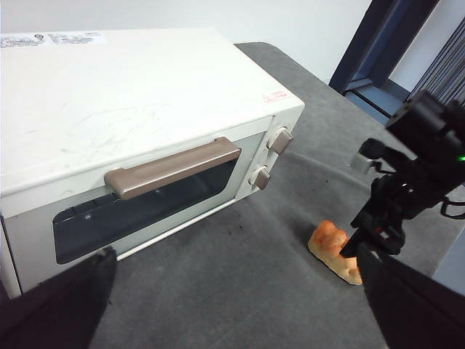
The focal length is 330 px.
### A person stands across from the camera looking straight at it. To that person, is the beige handle at (131, 182) on the right or left side of the bread at (328, 239)?
right

### If this photo were placed immediately to the left of another photo, would the beige handle at (131, 182) be closer to the join than to this photo's outer edge?
no

### If this scene were split into depth-ordered layers for compositing, would the layer for the bread at (328, 239) sit above the layer for the beige handle at (131, 182)?
no

